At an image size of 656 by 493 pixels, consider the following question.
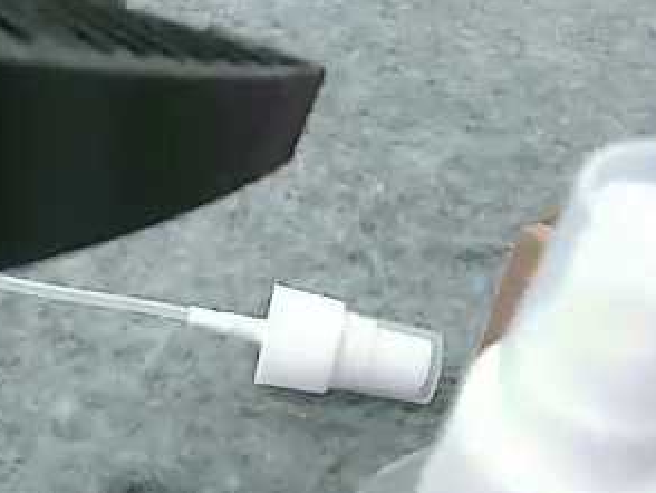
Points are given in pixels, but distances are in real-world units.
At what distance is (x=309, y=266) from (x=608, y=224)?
205 mm

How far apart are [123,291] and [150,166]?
0.598 feet

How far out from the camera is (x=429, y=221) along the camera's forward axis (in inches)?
11.71

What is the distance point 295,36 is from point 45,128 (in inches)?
11.69

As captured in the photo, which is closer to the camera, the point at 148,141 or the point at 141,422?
the point at 148,141

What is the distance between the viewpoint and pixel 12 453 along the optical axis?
21.7 centimetres

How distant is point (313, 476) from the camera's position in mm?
221

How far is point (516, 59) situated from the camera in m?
0.376

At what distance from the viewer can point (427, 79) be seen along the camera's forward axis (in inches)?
14.04

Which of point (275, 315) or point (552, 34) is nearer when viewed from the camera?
point (275, 315)

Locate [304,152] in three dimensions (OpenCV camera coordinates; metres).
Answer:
(-0.007, -0.029, 0.315)

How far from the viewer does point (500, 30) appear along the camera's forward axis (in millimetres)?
390

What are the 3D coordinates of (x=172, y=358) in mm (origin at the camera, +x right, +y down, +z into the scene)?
(-37, 27, 244)

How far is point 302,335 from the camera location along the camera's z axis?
8.91 inches

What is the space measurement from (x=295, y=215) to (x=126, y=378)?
7.8 cm

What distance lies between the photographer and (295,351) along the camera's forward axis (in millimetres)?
226

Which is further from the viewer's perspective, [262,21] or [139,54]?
[262,21]
